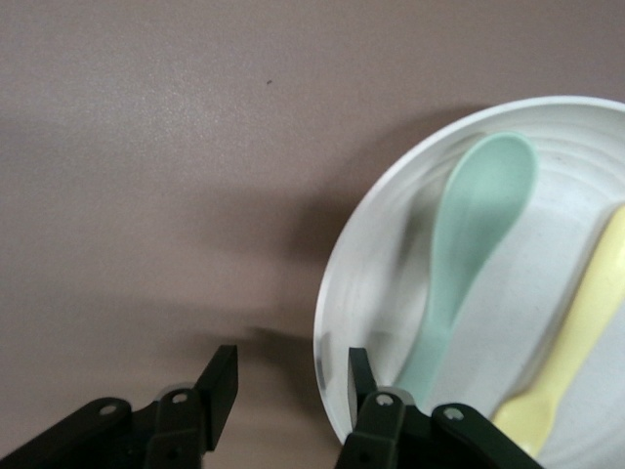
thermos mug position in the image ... Can't see any thermos mug.
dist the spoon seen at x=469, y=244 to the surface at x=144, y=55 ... 162 mm.
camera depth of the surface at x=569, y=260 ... 181 mm.
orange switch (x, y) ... Orange switch not found.
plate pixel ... x=366, y=282
